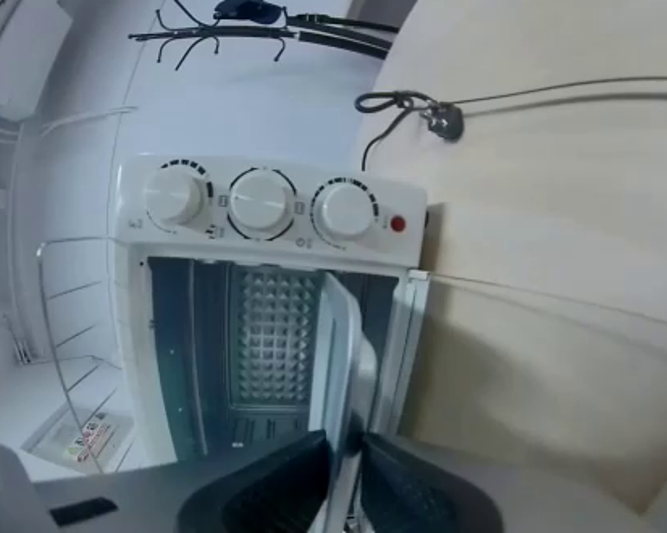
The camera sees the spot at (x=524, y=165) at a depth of 5.0 inches.
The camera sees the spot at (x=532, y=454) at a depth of 3.2 inches.
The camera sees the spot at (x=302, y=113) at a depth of 56.3 inches.
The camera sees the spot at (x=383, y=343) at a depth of 8.8 inches.
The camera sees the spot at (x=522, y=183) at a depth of 5.1 inches.
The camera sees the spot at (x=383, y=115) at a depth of 16.5 inches.
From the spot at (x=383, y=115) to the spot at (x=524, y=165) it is 14.2 inches.
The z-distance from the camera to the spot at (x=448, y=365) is 6.6 inches.
